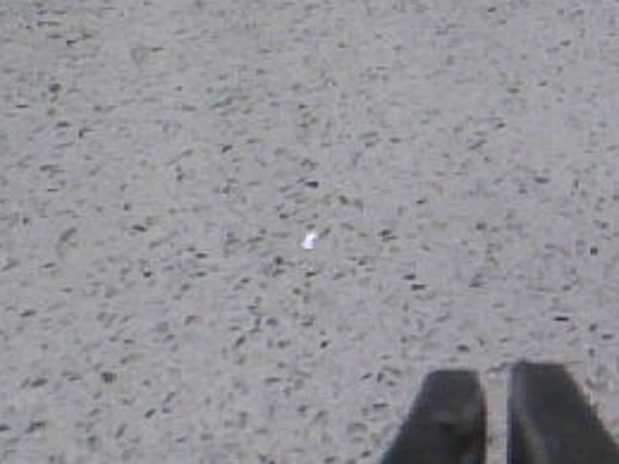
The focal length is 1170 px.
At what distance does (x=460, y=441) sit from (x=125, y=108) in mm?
191

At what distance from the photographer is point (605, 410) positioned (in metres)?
0.18

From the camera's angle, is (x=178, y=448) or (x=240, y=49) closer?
(x=178, y=448)

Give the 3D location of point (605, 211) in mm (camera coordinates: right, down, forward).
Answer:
(56, -4, 219)

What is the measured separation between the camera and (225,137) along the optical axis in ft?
0.84

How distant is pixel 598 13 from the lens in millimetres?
284

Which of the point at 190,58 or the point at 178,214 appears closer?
the point at 178,214

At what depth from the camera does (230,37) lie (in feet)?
0.97

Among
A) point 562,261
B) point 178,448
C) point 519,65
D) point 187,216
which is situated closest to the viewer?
point 178,448

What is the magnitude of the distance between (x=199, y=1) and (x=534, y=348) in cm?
16.1

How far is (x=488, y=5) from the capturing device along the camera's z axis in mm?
295

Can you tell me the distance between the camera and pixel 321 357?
0.20 metres

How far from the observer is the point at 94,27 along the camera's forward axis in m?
0.31

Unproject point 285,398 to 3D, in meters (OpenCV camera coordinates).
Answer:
(-0.004, 0.026, 0.191)

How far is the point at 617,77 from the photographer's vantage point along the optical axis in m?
0.26

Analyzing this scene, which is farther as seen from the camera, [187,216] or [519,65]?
[519,65]

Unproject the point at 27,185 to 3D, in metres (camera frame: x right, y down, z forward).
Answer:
(-0.056, -0.010, 0.252)

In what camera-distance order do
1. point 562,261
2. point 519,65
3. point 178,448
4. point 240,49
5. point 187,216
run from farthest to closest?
point 240,49 → point 519,65 → point 187,216 → point 562,261 → point 178,448

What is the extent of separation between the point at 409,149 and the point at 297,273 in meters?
0.04

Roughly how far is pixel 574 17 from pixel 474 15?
25mm

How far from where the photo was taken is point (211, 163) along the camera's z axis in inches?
9.85

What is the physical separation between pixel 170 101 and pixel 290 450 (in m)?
0.11

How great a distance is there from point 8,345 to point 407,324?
0.07m
